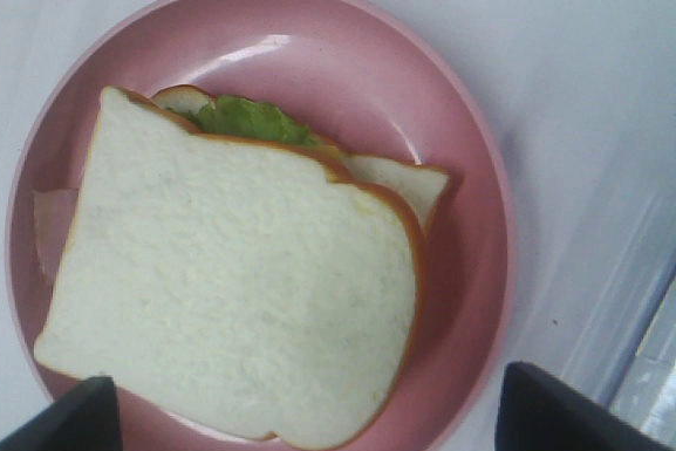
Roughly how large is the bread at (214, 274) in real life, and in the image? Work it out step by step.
Physical span ~ 12.5 cm
Opposite edges: (72, 227), (410, 339)
Span in the image = sqrt((410 - 72)**2 + (339 - 227)**2) = 356 px
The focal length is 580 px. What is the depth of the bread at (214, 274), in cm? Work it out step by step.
Distance from the camera = focal length * physical span / span in the image = 580 * 12.5 / 356 = 20.4 cm
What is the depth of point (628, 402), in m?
0.217
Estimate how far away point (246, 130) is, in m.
0.216
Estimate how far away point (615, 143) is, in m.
0.216
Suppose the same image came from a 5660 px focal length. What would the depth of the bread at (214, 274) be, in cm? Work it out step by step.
Distance from the camera = focal length * physical span / span in the image = 5660 * 12.5 / 356 = 198.7 cm
